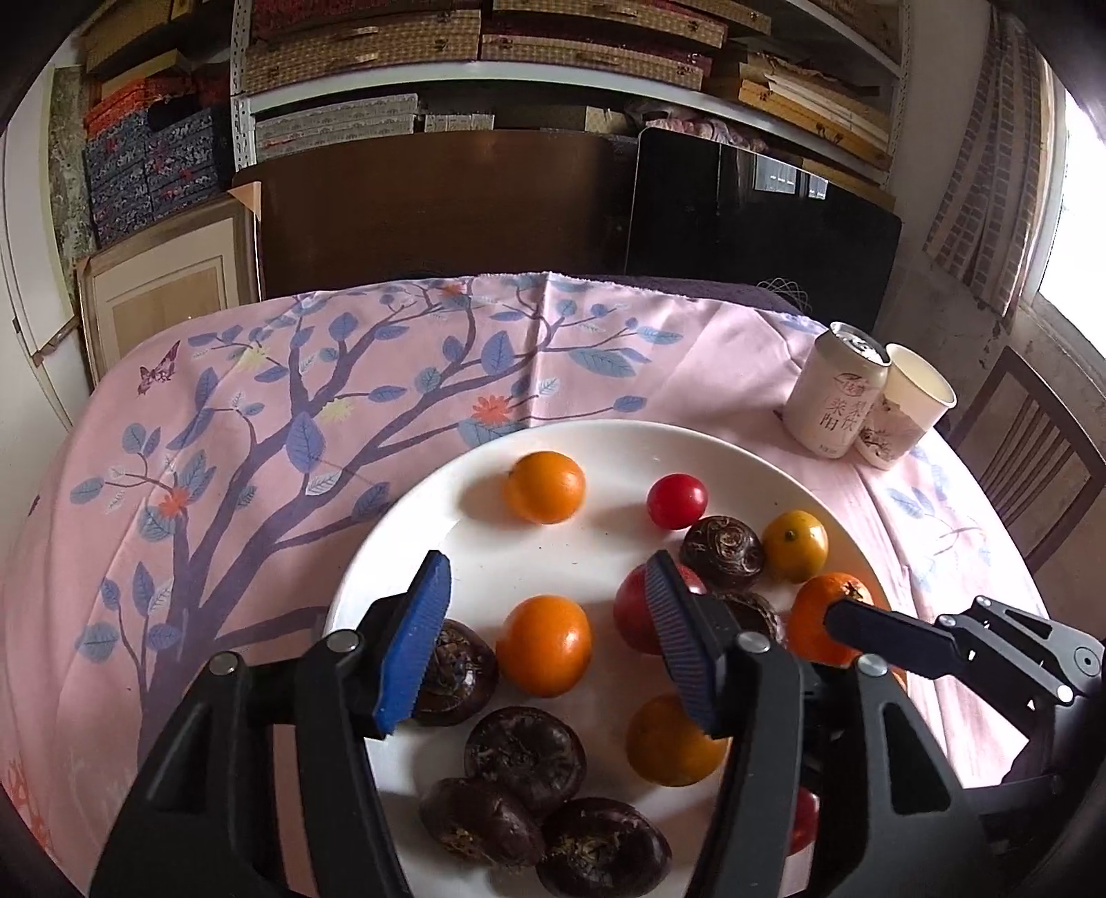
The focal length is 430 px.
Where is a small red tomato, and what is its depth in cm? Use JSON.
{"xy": [677, 497], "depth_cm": 20.0}
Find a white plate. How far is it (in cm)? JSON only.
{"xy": [504, 559], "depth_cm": 19.2}
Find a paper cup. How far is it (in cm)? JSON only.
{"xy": [881, 441], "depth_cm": 25.7}
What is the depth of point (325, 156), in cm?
67.3
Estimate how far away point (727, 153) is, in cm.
73.5
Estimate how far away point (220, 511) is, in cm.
19.7
